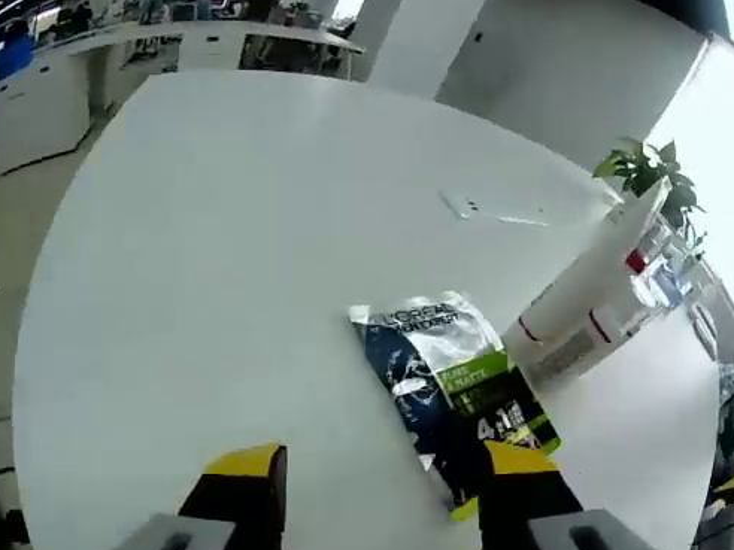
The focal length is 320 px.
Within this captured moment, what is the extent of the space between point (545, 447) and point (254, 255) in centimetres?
26.2

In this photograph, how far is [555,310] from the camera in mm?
190

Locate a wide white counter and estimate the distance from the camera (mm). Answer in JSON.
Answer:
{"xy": [230, 254], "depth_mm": 226}

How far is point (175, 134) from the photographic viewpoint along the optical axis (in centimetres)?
32.8

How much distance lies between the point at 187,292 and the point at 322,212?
5.82 inches

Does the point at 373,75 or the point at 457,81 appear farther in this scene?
the point at 457,81

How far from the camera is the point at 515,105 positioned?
93.60 inches

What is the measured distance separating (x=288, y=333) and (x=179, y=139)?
1.014 feet

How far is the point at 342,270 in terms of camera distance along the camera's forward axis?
24.9 centimetres

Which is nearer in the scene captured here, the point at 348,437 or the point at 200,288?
the point at 348,437

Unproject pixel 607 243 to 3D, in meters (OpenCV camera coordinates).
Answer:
(0.144, -0.023, 0.149)

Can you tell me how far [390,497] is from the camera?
143mm

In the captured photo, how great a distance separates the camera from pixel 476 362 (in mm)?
213

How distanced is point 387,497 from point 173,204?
0.283m

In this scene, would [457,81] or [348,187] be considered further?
[457,81]

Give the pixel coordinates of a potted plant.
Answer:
(643,176)

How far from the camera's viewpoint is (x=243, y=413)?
0.153 meters

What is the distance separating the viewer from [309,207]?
29.2 cm

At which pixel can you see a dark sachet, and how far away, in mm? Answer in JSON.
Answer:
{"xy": [452, 392], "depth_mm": 191}

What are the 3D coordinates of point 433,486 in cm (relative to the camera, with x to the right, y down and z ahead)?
(3.8, 12.3, 15.1)
